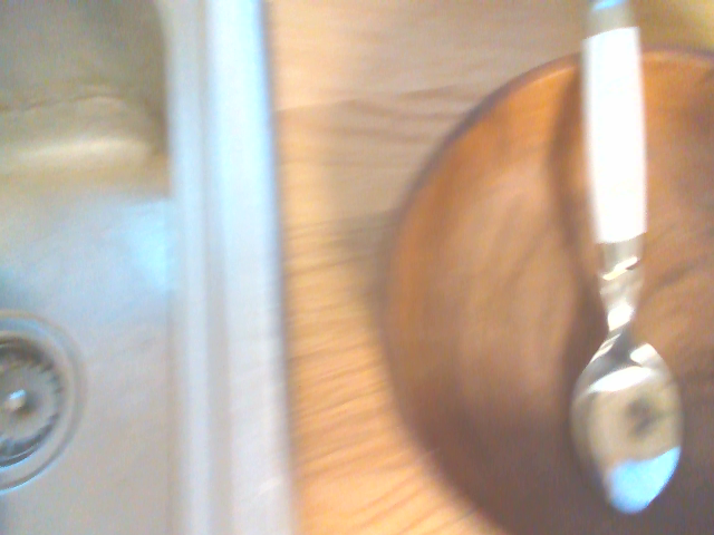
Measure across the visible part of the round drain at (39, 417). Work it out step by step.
True span ≈ 9.9 cm
Endpoints: (39, 322), (39, 470)
Apparent span = 470 - 322 = 148 px
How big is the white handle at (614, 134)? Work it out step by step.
True span ≈ 7.3 cm
Endpoints: (609, 30), (620, 240)
Apparent span = sqrt((620 - 609)^2 + (240 - 30)^2) = 210 px
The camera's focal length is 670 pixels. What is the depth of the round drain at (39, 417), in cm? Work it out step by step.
Depth = focal length * true span / apparent span = 670 * 9.9 / 148 = 44.8 cm
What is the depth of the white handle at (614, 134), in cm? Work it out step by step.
Depth = focal length * true span / apparent span = 670 * 7.3 / 210 = 23.3 cm
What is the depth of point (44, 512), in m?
0.45
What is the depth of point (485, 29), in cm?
30.4
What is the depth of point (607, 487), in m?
0.26
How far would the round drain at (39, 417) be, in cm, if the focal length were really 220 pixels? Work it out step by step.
Depth = focal length * true span / apparent span = 220 * 9.9 / 148 = 14.7 cm
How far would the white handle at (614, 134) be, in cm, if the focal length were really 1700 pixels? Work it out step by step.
Depth = focal length * true span / apparent span = 1700 * 7.3 / 210 = 59.1 cm
